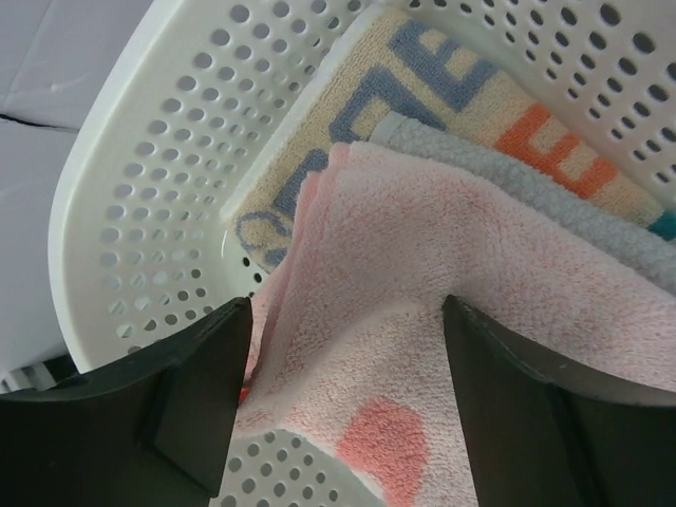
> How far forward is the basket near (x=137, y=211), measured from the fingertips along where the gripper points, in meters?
0.07 meters from the fingertips.
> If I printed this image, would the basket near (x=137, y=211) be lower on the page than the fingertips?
No.
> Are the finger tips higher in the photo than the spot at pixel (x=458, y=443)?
Yes.
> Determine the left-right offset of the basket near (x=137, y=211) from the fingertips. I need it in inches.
About 4 inches left.
